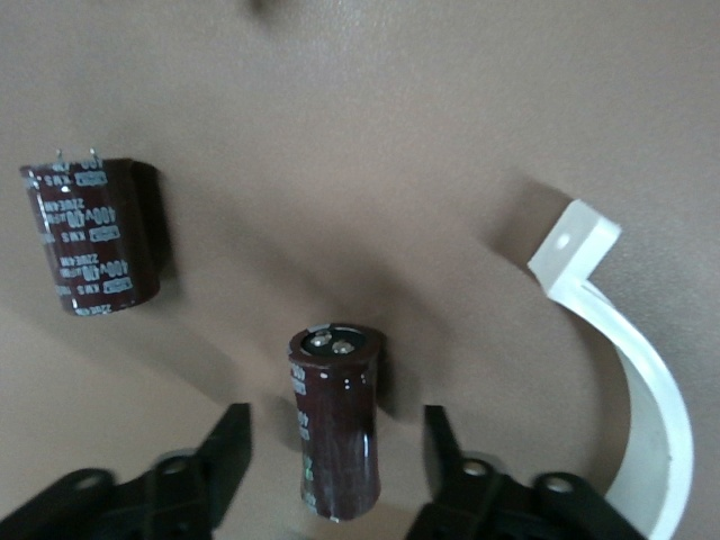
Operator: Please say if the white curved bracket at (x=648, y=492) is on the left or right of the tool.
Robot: Right
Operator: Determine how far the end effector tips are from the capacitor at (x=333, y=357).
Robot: 46 millimetres
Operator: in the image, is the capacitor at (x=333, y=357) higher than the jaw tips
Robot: Yes
